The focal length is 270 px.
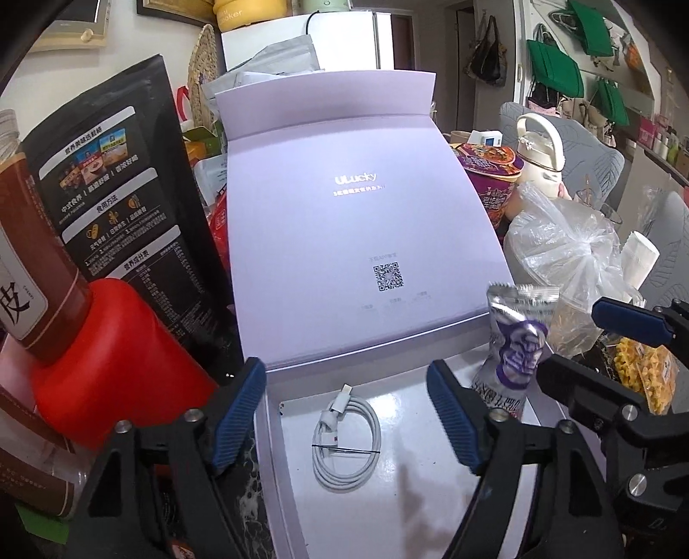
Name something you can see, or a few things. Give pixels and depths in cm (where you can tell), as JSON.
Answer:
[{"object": "cable", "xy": [347, 443]}, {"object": "open box", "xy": [431, 486], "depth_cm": 14.8}]

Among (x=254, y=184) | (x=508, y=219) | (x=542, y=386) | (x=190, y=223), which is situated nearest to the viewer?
(x=542, y=386)

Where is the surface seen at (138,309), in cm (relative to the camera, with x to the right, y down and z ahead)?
(-10.4, 0.9, 10.5)

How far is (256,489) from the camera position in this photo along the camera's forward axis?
6.11 inches

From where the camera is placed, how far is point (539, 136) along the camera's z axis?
25.5cm

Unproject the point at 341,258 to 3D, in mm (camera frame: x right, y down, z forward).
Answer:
(-1, -24, 190)

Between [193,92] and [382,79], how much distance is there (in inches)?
12.07

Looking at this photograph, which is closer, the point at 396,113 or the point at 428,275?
the point at 428,275

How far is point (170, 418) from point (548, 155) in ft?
1.63

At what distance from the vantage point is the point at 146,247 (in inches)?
5.93

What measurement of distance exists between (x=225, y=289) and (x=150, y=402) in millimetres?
143

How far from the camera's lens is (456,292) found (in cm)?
18.7

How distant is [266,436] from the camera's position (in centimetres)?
15.0

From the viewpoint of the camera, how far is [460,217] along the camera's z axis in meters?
0.20

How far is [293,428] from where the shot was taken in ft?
0.62

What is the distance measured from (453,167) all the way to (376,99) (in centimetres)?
10.7

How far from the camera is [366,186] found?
0.680 ft
